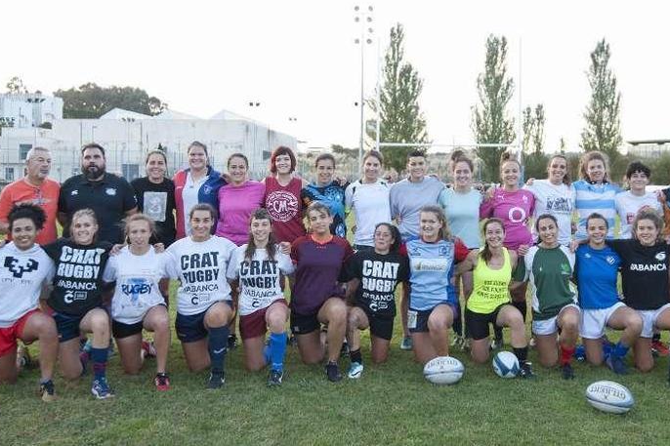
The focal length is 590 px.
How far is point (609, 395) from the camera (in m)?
3.57
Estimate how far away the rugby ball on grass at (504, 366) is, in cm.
421.1
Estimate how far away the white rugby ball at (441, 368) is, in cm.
407.0
